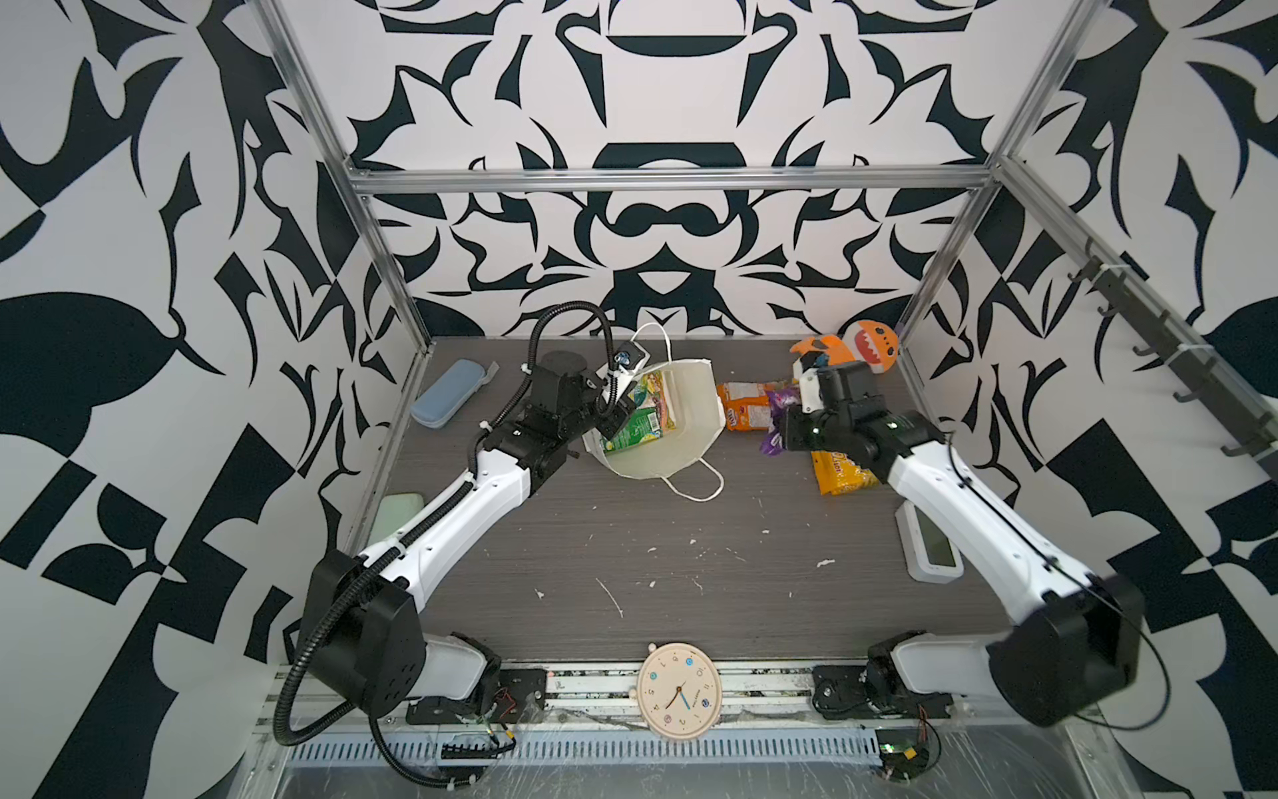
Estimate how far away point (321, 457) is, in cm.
88.3
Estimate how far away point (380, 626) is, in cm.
40.5
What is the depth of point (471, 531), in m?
0.517
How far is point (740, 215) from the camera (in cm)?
104.1
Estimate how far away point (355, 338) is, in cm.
101.1
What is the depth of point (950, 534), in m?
0.508
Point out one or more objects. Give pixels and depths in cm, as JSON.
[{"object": "round wooden clock", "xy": [672, 676], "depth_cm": 74.9}]
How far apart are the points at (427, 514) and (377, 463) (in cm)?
69.3
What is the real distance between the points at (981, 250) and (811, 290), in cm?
33.5
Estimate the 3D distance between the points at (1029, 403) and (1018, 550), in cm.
54.5
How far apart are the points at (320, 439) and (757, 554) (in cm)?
80.5
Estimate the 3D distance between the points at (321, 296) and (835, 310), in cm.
109.4
